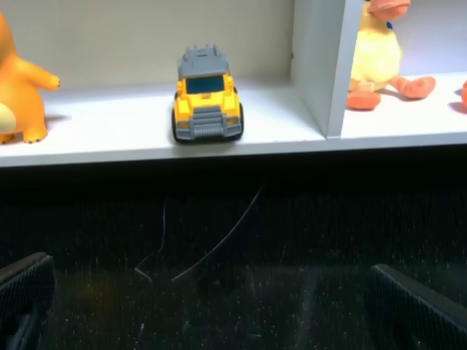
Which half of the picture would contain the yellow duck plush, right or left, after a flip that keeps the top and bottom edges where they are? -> left
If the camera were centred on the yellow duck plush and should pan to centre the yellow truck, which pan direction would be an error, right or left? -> right
